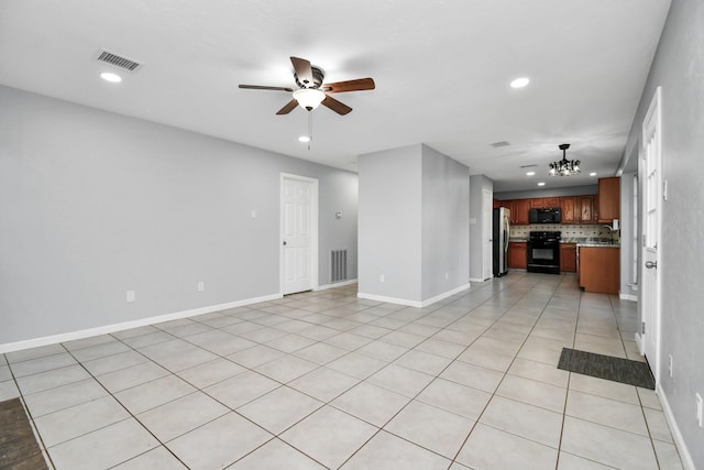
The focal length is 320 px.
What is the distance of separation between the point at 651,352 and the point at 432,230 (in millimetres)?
3090

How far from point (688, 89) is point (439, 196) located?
3.94 m

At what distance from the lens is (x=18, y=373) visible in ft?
8.66

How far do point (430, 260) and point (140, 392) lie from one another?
4155 mm

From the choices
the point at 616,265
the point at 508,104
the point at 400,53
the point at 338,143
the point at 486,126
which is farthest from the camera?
the point at 616,265

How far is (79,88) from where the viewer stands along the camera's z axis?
3.15 meters

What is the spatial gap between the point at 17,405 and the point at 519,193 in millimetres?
11488

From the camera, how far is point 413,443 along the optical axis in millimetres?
1797

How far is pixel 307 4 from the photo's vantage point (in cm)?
198

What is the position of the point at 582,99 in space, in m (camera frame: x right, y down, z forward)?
(2.47, -1.45, 3.38)

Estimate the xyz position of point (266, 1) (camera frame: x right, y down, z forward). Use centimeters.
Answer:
(-53, -144, 195)

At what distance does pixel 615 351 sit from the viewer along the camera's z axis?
3162 mm

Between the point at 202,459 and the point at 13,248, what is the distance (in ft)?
10.3

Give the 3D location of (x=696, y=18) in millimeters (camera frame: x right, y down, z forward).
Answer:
(1632, -1026, 1493)

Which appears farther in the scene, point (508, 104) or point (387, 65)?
point (508, 104)

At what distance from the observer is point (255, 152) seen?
5.27 meters

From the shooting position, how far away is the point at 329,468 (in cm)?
159

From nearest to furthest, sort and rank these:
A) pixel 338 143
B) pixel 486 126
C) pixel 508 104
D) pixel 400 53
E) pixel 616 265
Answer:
1. pixel 400 53
2. pixel 508 104
3. pixel 486 126
4. pixel 338 143
5. pixel 616 265

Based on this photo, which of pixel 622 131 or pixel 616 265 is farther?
pixel 616 265

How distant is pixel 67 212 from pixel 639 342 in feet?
20.4

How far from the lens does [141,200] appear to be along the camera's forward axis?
13.0 ft

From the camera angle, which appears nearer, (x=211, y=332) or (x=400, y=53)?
(x=400, y=53)

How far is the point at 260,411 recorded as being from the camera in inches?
83.0
